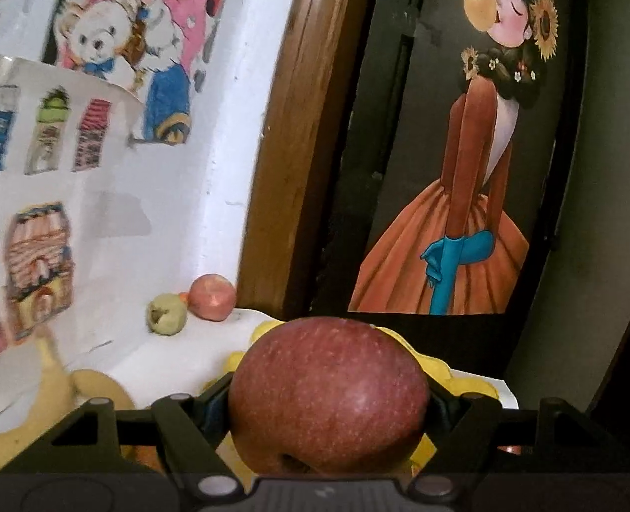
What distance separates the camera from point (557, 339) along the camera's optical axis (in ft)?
3.750

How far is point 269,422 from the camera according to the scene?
98 mm

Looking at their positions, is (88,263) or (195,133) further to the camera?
(195,133)

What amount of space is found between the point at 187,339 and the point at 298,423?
0.379m

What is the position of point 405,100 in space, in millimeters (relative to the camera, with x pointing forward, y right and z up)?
(715, 188, 332)

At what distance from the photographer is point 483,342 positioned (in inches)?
42.44

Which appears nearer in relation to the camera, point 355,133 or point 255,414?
point 255,414

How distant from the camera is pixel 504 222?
93.1cm

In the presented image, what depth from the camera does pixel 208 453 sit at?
2.72 inches

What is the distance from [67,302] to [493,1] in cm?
106.6

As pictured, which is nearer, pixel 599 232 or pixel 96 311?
pixel 96 311

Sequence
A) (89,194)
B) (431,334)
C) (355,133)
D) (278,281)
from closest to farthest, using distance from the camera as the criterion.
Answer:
(89,194) < (278,281) < (355,133) < (431,334)

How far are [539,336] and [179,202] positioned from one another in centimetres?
141.9

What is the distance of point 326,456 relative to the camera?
91 mm

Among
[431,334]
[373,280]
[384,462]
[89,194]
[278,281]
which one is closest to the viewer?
[384,462]

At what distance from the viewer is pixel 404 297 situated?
88.3 centimetres

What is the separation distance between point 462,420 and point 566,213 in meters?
1.550

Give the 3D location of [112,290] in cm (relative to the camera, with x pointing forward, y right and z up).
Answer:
(34.0, -21.1, -3.2)

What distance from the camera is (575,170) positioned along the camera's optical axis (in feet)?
4.021

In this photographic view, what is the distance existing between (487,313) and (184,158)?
0.958 meters

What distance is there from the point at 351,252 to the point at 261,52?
0.454 meters

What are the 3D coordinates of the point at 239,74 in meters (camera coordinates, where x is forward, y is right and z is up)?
(0.486, -0.111, 0.267)

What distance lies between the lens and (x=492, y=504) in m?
0.044
